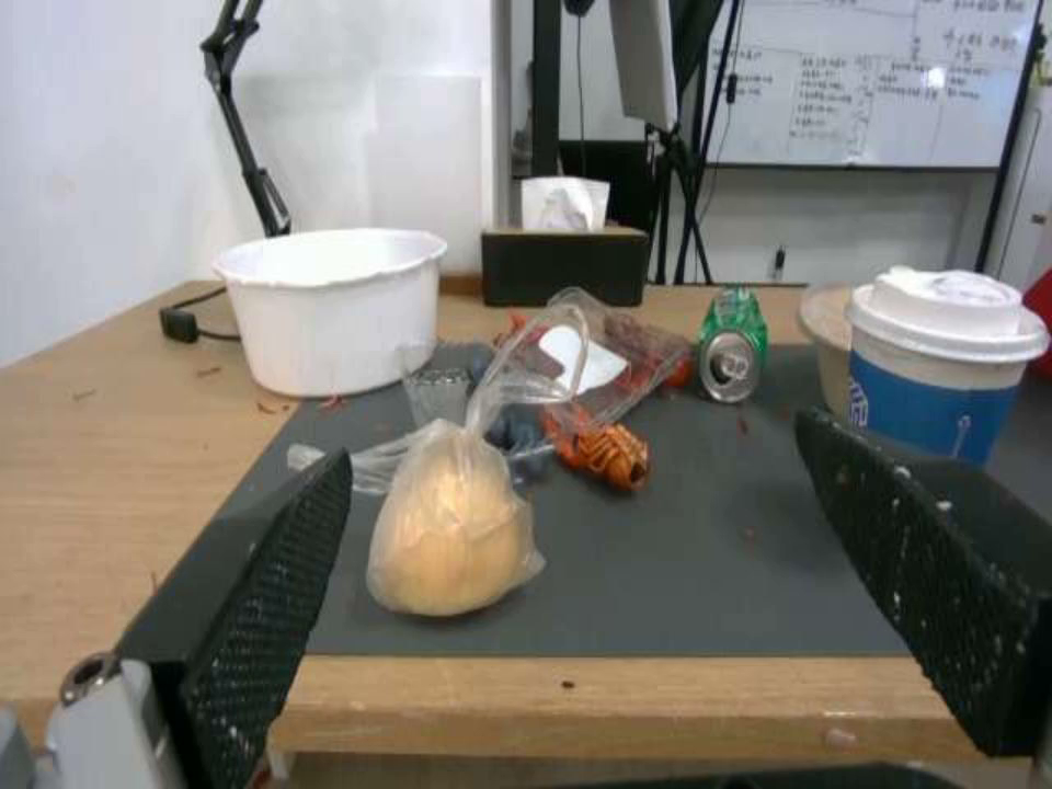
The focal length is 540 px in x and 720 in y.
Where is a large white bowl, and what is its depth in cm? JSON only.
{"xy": [328, 300], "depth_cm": 46.5}
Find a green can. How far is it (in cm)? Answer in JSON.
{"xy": [733, 344], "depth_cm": 49.0}
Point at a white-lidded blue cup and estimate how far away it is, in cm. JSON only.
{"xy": [944, 361], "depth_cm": 26.4}
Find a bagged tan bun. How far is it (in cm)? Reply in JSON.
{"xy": [448, 537], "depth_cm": 26.5}
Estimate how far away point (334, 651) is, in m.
0.27
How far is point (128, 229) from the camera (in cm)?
83.9
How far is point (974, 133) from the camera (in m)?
2.41
